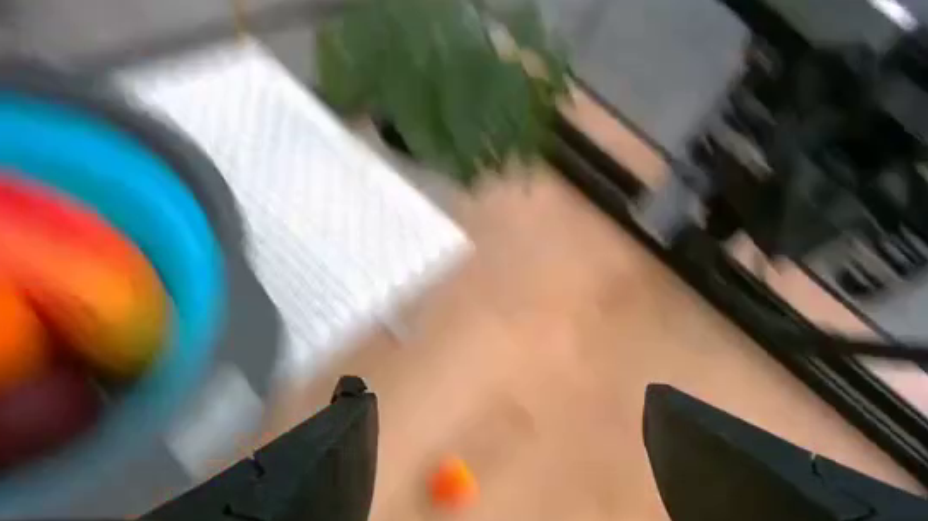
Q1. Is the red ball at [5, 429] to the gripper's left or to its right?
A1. Left, that's it.

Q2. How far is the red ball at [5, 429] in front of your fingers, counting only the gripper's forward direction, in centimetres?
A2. Roughly 6.8 centimetres.

